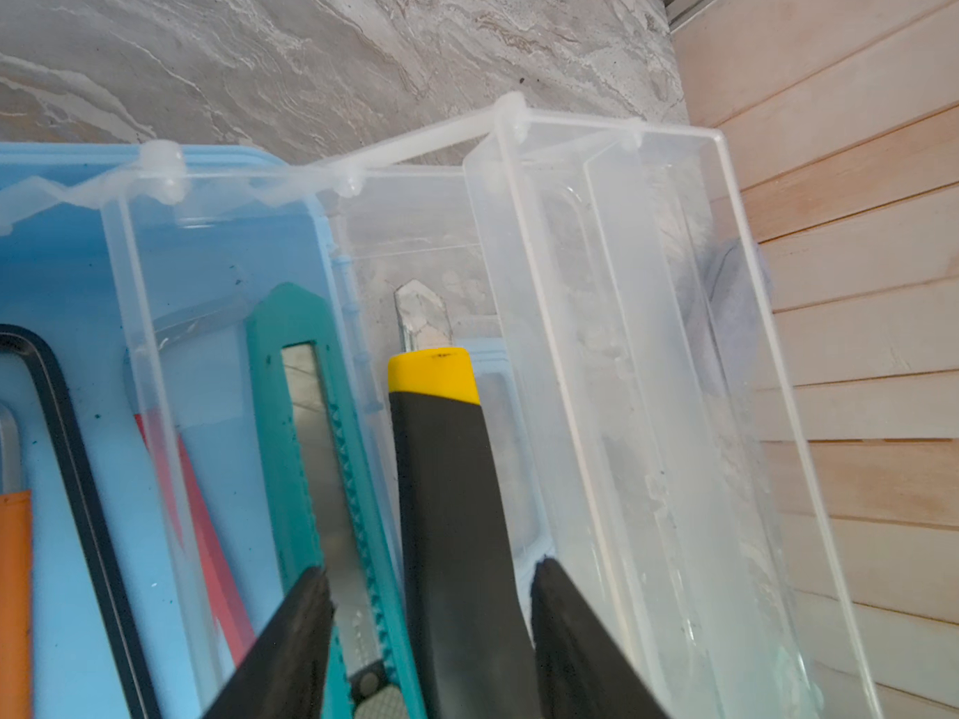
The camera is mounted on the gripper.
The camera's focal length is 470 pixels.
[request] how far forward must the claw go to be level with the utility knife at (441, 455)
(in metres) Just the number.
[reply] 0.047
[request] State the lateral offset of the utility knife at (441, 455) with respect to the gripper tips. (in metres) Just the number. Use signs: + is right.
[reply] 0.005
